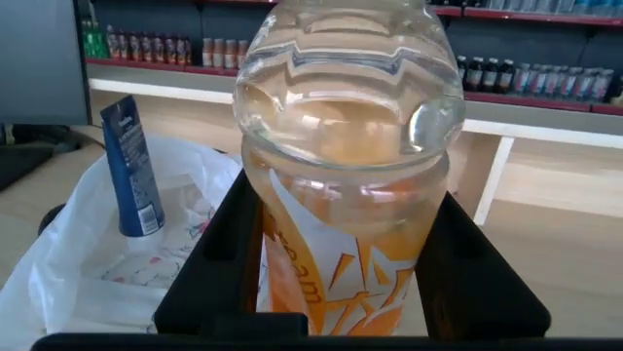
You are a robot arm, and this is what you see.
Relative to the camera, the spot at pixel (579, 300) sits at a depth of 400 millimetres.
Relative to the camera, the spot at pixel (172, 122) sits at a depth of 678 millimetres.
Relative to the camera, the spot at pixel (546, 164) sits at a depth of 543 millimetres.
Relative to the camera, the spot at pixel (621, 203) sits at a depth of 559 millimetres.
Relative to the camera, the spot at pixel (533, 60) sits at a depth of 1713 millimetres.
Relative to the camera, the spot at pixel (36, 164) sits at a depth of 622 millimetres.
